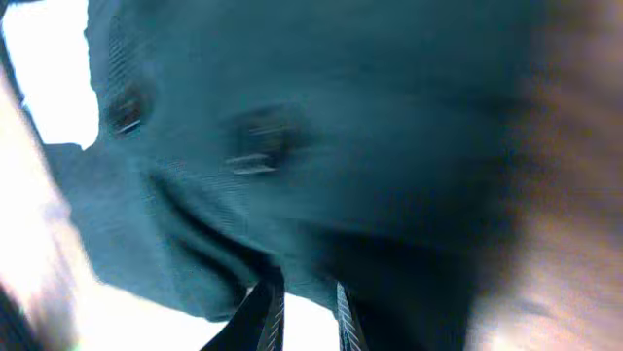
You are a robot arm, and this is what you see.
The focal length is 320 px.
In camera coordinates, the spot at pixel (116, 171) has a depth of 10.8 centimetres.
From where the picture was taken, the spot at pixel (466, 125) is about 10.6 centimetres away.
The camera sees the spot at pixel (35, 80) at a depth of 11.5 centimetres.
